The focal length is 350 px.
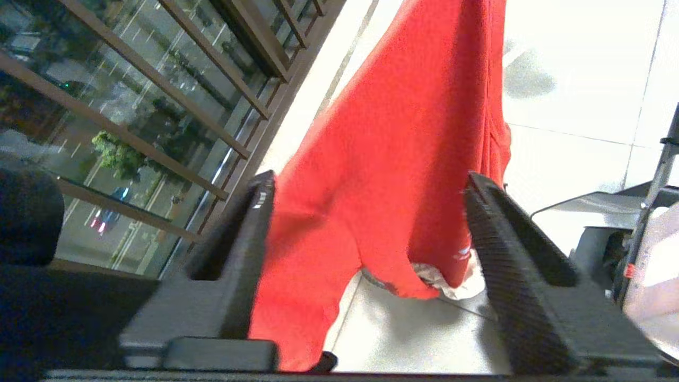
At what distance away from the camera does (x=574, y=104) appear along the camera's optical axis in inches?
40.67

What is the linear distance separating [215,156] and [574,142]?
101.5 cm

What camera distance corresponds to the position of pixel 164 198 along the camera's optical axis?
787 millimetres

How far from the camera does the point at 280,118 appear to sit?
3.226 feet

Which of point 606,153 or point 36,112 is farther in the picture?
point 606,153

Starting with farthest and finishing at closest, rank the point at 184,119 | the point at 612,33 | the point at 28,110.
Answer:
the point at 612,33, the point at 184,119, the point at 28,110

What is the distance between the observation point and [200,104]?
807 mm

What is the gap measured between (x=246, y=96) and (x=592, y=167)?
38.19 inches

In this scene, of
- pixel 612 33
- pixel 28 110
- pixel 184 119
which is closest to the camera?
pixel 28 110

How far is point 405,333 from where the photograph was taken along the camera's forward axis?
967 millimetres

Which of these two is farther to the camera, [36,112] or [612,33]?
[612,33]

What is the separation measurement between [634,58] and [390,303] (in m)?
1.038

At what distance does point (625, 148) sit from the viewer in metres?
0.950

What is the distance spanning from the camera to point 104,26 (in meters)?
0.567

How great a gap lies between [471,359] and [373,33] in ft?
3.579

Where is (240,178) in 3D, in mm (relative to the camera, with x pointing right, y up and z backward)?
(-266, 49, -925)

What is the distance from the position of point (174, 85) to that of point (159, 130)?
10.2 cm

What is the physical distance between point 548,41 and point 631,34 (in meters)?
0.223

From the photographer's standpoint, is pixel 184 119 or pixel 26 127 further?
pixel 184 119

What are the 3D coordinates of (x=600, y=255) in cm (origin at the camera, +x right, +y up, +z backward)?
(52.5, -11.8, -68.7)

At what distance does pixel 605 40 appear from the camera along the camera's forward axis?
1068 mm

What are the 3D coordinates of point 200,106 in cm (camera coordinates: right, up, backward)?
(-32.7, 21.3, -80.8)

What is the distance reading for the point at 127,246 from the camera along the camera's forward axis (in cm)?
73.3
